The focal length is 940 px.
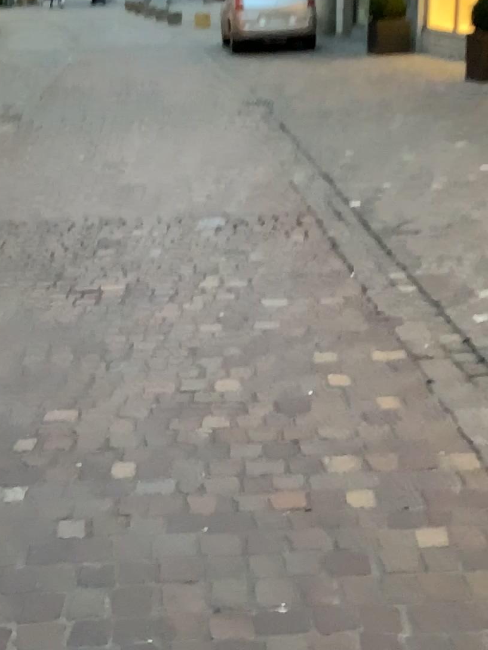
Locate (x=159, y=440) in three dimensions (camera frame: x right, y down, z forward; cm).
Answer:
(-26, 35, 288)

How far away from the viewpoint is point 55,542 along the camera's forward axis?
234 cm

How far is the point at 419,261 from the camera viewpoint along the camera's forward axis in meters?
4.77

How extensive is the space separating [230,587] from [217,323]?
6.16 feet

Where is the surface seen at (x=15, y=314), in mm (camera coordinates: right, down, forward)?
(-995, -45, 4114)

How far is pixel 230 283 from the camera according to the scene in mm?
4468

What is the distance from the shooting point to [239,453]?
110 inches

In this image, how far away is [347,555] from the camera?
2.26 m

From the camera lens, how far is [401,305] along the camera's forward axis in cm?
411

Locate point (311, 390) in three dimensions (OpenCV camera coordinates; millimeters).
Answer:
(231, 226, 3233)

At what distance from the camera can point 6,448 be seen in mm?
2841

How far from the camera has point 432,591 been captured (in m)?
2.12

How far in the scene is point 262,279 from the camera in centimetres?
453
